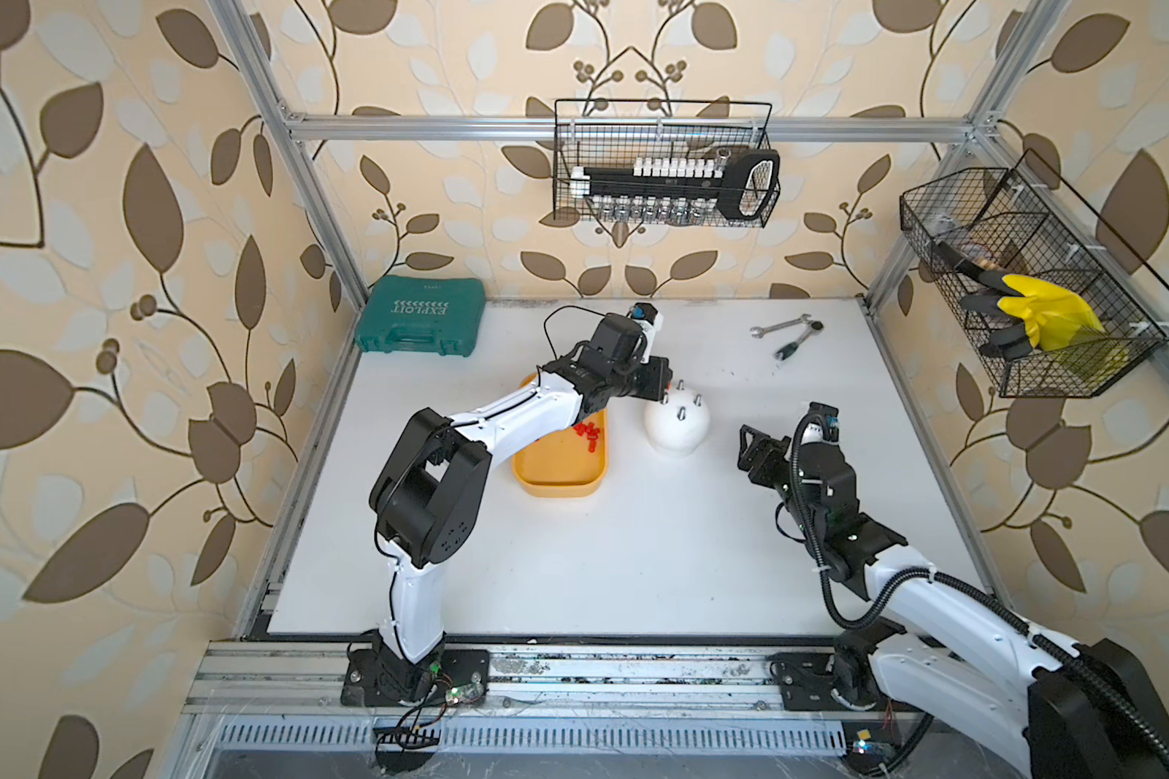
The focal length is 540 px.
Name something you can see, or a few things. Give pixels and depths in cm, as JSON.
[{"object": "green handled ratchet wrench", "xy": [785, 351], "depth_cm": 111.6}, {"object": "socket set holder rail", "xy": [739, 183], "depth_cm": 84.8}, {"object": "silver combination wrench", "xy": [758, 331], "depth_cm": 116.9}, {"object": "yellow rubber glove", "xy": [1051, 316], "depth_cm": 69.9}, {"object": "black pliers in basket", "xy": [1010, 339], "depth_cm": 65.0}, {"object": "green plastic tool case", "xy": [401, 315], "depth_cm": 113.9}]
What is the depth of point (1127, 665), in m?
0.422
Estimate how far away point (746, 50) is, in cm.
85.5
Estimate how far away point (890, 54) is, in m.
0.855
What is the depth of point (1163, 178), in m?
0.643
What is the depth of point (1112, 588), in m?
0.709
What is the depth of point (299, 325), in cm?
103.2
